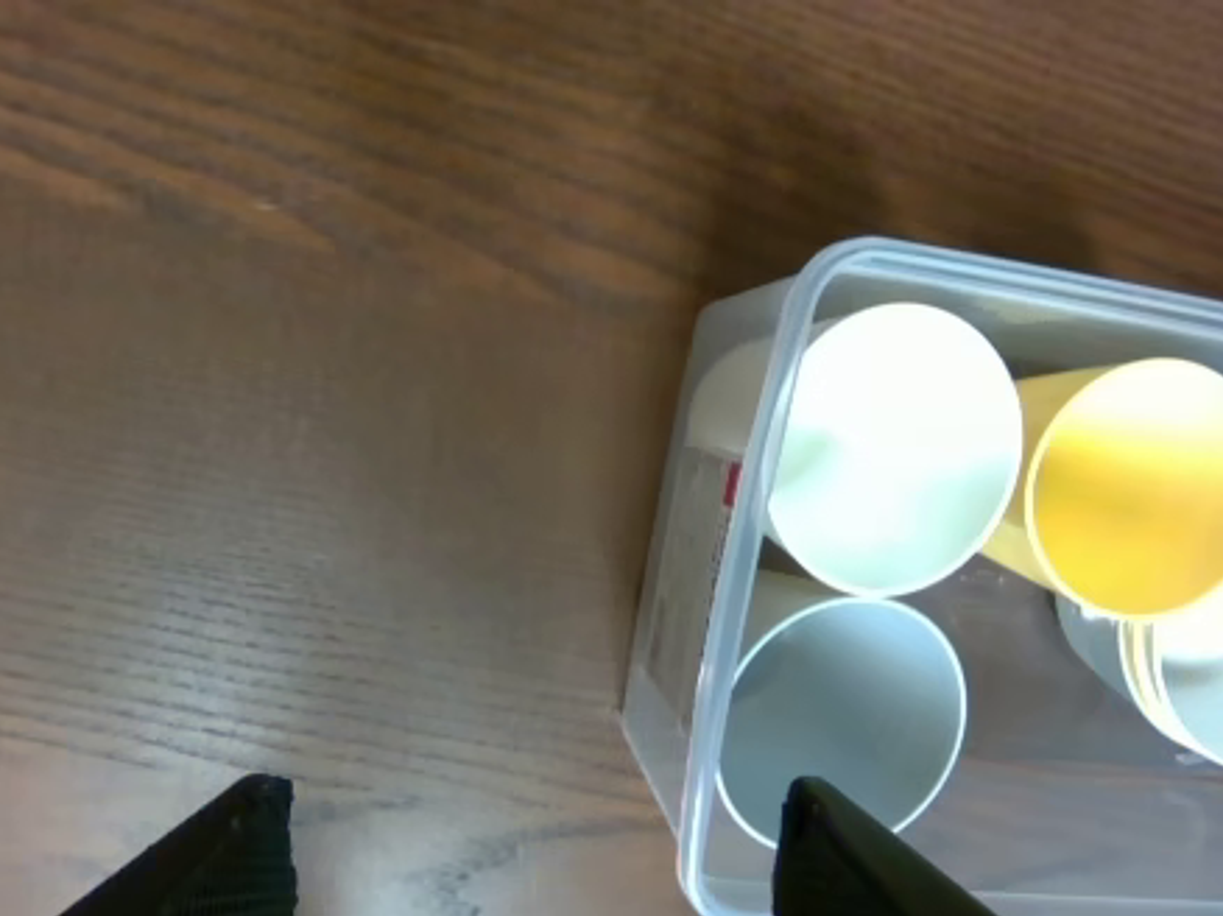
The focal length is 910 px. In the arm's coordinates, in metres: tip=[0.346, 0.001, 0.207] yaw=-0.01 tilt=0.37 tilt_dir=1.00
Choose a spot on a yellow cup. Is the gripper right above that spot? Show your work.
Yellow cup: at (1132, 526)
Spot straight below the gripper: (388, 509)
Gap right in the picture ≈ 0.224 m
Gap up in the picture ≈ 0.001 m
Picture right, in the arm's axes = (cos(yaw), sin(yaw)) = (cos(-0.01), sin(-0.01)) = (1.000, -0.010)
Picture up, in the arm's axes = (-sin(yaw), cos(yaw)) = (0.010, 1.000)
Move = gap right · picture right + gap up · picture up = 0.224 · (1.000, -0.010) + 0.001 · (0.010, 1.000) = (0.224, -0.001) m
New position = tip + move = (0.346, 0.001) + (0.224, -0.001) = (0.570, 0.000) m
Distance to move = √(0.224² + (-0.001)²) = 0.224 m
Lined up (within 0.02 m)? 0.224 ≥ 0.02, so no
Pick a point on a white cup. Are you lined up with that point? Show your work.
White cup: at (844, 713)
Spot straight below the gripper: (388, 509)
Gap right in the picture ≈ 0.143 m
Gap up in the picture ≈ -0.062 m
Picture right, in the arm's axes = (cos(yaw), sin(yaw)) = (cos(-0.01), sin(-0.01)) = (1.000, -0.010)
Picture up, in the arm's axes = (-sin(yaw), cos(yaw)) = (0.010, 1.000)
Move = gap right · picture right + gap up · picture up = 0.143 · (1.000, -0.010) + (-0.062) · (0.010, 1.000) = (0.142, -0.063) m
New position = tip + move = (0.346, 0.001) + (0.142, -0.063) = (0.488, -0.062) m
Distance to move = √(0.142² + (-0.063)²) = 0.155 m
Lined up (within 0.02 m)? 0.155 ≥ 0.02, so no
